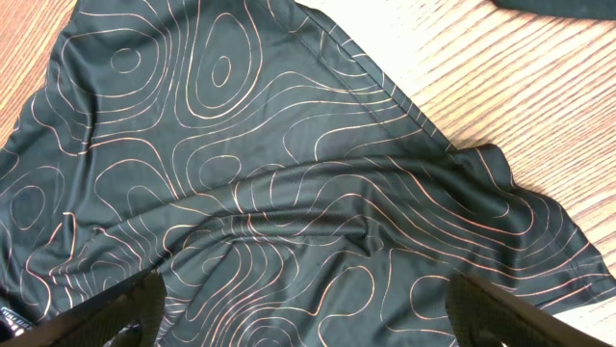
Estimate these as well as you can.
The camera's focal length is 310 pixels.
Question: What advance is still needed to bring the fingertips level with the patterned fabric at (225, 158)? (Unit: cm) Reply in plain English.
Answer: Only counting the approach direction, the patterned fabric at (225, 158) is forward of the fingertip plane by 18.2cm.

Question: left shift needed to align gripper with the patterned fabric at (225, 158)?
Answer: yes

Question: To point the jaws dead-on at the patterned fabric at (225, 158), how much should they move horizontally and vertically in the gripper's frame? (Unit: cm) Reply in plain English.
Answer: To center the patterned fabric at (225, 158) on the tool axis, the gripper moves 7.1cm to the left and 3.2cm down.

